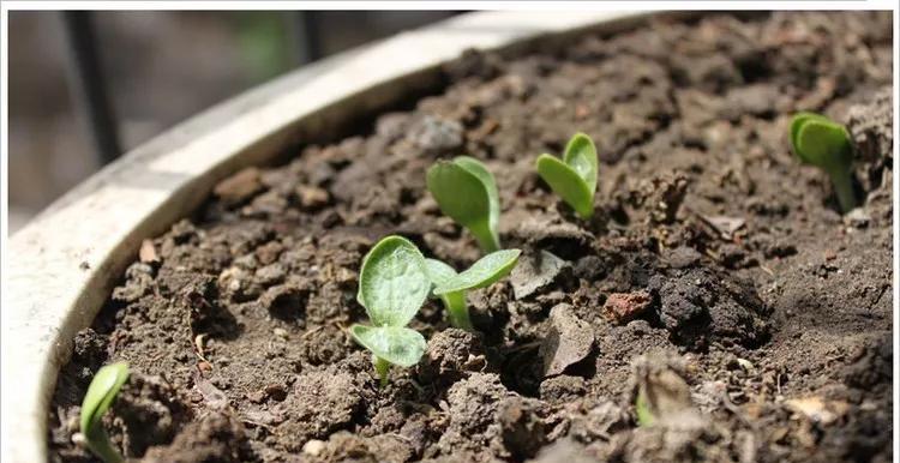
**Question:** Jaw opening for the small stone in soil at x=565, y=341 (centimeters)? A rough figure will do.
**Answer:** roughly 1 cm

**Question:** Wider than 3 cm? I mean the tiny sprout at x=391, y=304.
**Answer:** no

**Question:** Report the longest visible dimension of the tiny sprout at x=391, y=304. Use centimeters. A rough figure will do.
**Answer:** roughly 4 cm

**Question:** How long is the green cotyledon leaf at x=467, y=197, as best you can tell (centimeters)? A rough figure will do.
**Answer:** roughly 3 cm

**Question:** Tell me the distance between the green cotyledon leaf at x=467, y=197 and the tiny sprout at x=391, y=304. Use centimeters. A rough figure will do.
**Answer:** roughly 5 cm

